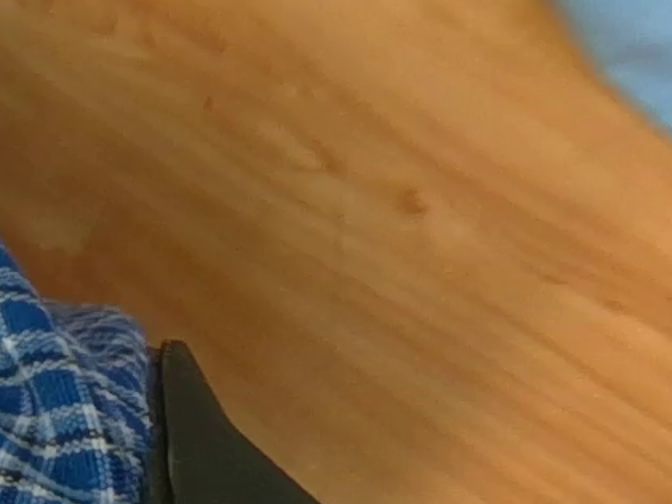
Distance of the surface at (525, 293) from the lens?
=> It's roughly 34.7 cm from the lens.
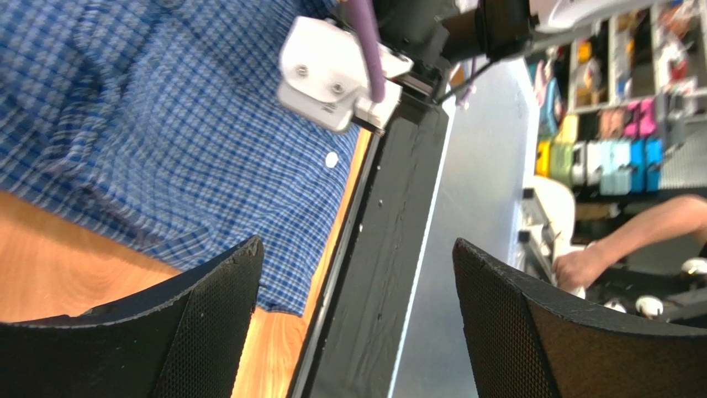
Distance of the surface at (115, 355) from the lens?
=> It's roughly 6.0 cm from the lens.
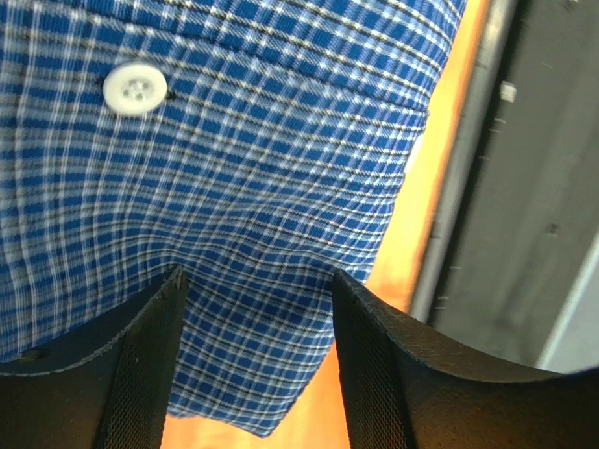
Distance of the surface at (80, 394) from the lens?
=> It's roughly 6.0 cm from the lens.
